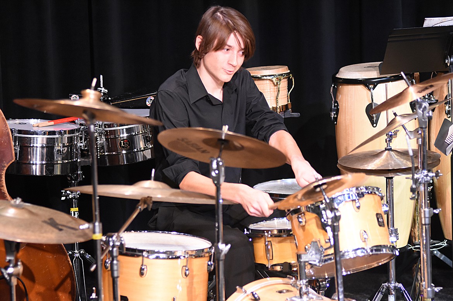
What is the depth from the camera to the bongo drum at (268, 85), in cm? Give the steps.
Opposite edges: (264, 66), (290, 109)
Actual size parallel to the image plane ≈ 28.3 cm
Size in the image = √((290 − 264)² + (109 − 66)²) = 50 px
Focal length ≈ 1140 px
Depth = focal length × actual size ÷ size in the image = 1140 × 28.3 ÷ 50 = 645.2 cm
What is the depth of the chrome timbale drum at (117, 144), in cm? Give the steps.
Opposite edges: (84, 143), (153, 147)
Actual size parallel to the image plane ≈ 36.6 cm
Size in the image = √((153 − 84)² + (147 − 143)²) = 69 px
Depth = focal length × actual size ÷ size in the image = 1140 × 36.6 ÷ 69 = 604.7 cm
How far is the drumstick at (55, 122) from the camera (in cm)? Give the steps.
Opposite edges: (32, 126), (78, 118)
Actual size parallel to the image plane ≈ 24.3 cm
Size in the image = √((78 − 32)² + (126 − 118)²) = 47 px
Depth = focal length × actual size ÷ size in the image = 1140 × 24.3 ÷ 47 = 589.4 cm
